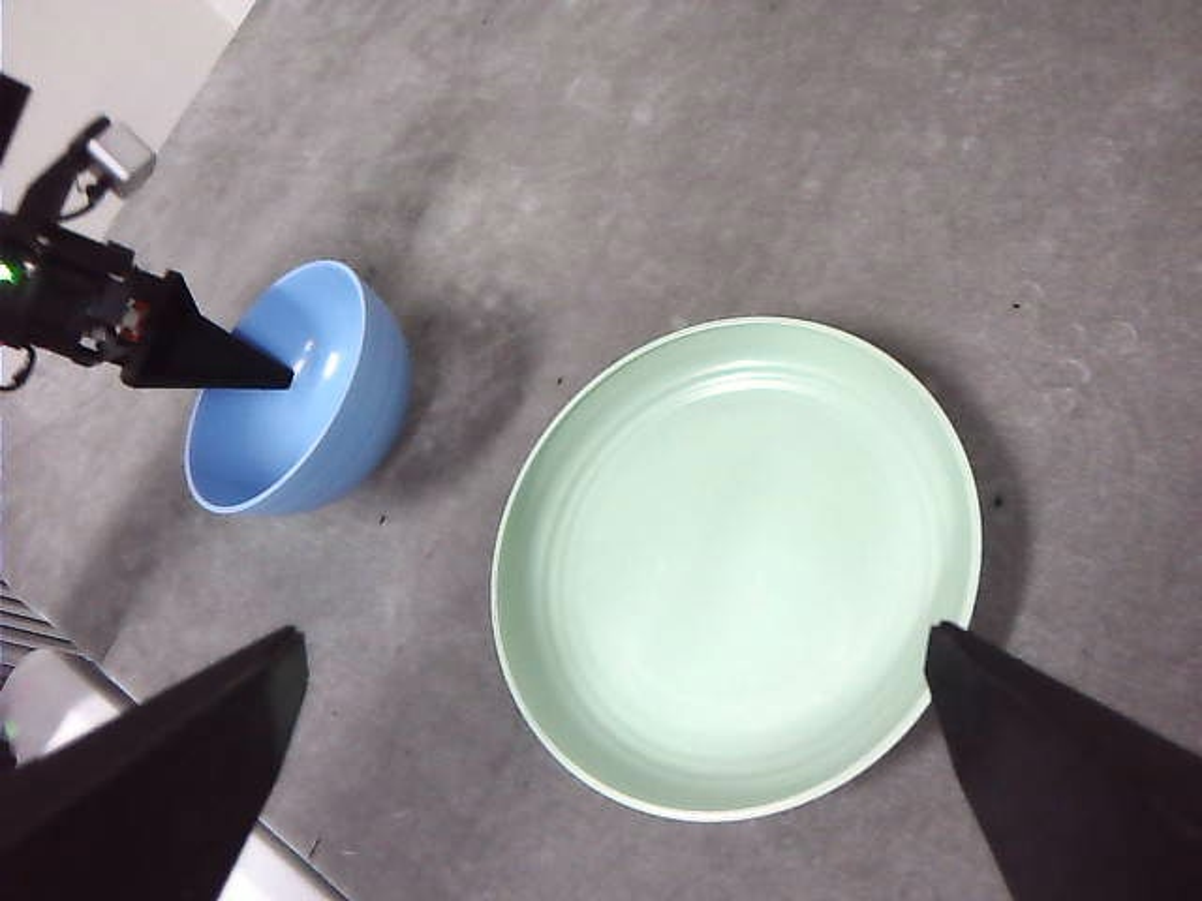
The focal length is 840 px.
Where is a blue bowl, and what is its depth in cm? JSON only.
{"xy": [310, 397], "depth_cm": 48.6}
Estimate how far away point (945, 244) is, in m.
0.363
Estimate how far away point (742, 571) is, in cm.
34.2
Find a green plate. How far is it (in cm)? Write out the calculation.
Location: (733, 562)
Edges: (617, 800), (850, 335)
Span in pixels = sqrt((850 - 617)^2 + (800 - 335)^2) = 520 px
Actual span ≈ 19.7 cm
Distance = focal length * actual span / span in pixels = 840 * 19.7 / 520 = 31.8 cm
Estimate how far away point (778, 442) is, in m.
0.359
